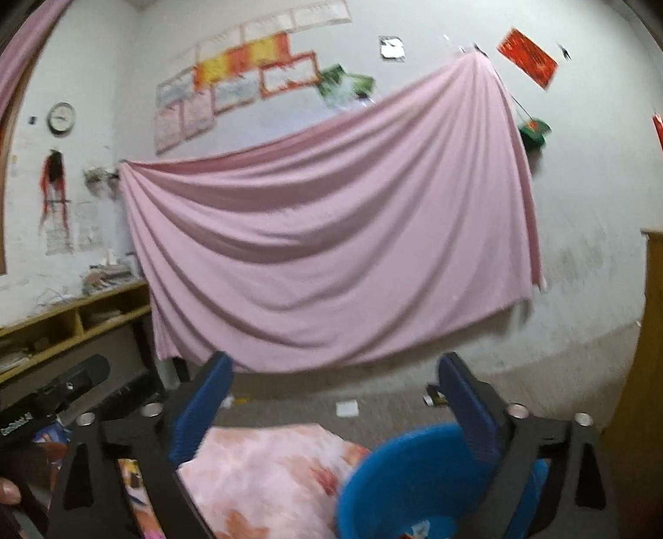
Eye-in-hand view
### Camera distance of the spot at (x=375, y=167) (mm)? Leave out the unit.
951

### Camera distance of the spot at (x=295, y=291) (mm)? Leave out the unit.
1048

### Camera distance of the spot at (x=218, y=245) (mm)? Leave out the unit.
1062

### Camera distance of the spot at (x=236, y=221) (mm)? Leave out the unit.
1042

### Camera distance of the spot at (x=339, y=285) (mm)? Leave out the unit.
1022

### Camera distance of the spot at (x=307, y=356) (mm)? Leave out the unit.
1035

